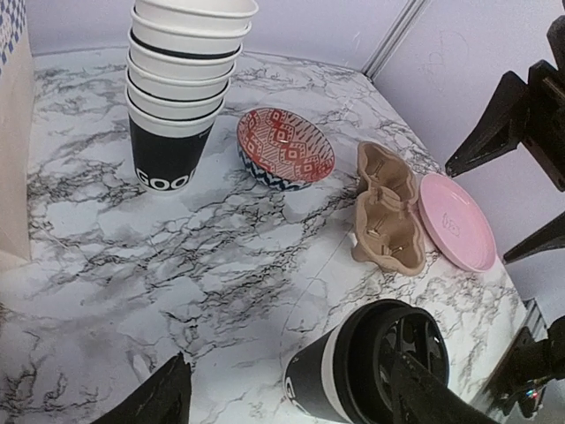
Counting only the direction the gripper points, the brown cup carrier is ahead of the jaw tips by 10.9 inches.
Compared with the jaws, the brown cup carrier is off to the right.
